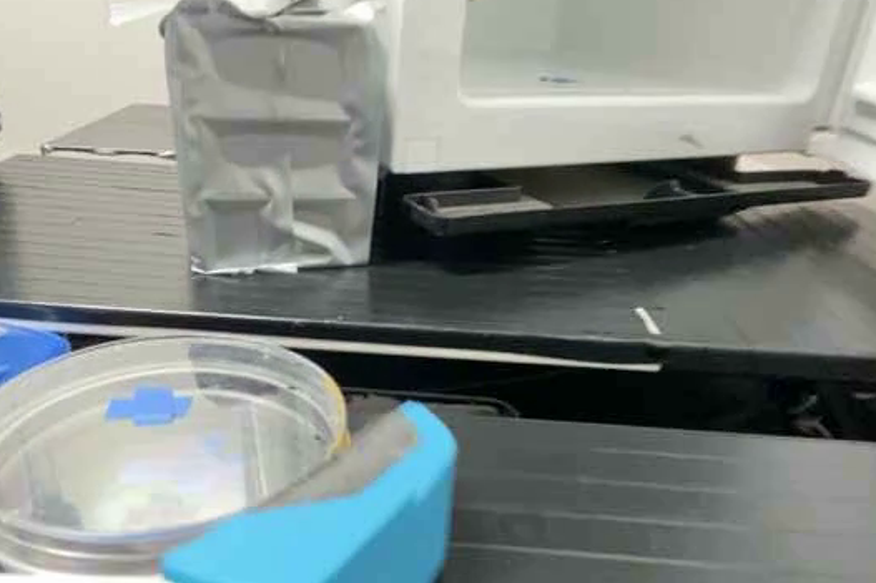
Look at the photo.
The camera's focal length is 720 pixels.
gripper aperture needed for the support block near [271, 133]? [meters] ~0.094 m
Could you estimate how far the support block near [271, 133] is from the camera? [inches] ~12.7 in
